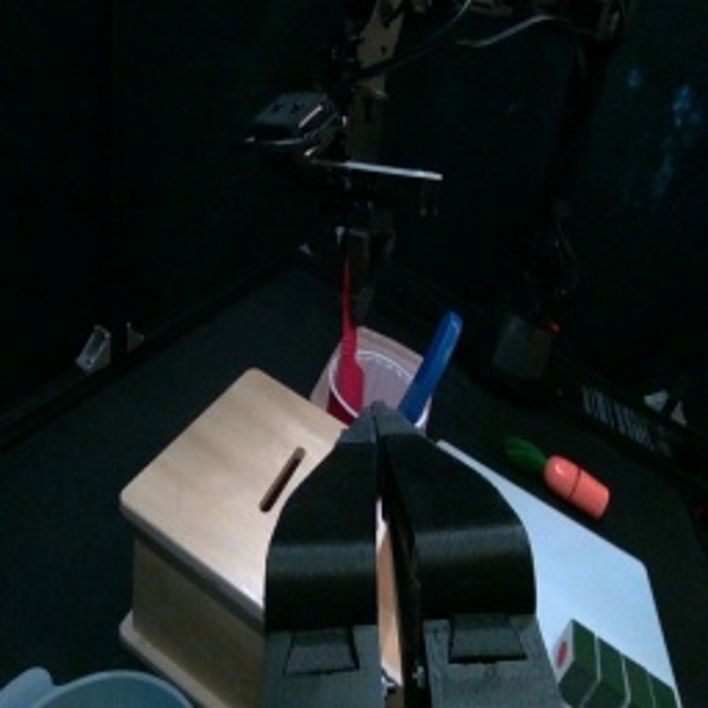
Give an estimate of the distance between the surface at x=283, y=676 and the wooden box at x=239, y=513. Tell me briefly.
distance from the surface at x=283, y=676 to the wooden box at x=239, y=513 is roughly 191mm
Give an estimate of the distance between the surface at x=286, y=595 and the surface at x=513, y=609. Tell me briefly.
distance from the surface at x=286, y=595 to the surface at x=513, y=609 is roughly 38mm
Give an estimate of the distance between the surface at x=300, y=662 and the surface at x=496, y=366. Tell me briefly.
distance from the surface at x=300, y=662 to the surface at x=496, y=366 is roughly 723mm
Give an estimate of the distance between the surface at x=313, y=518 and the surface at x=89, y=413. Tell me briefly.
distance from the surface at x=313, y=518 to the surface at x=89, y=413 is roughly 461mm
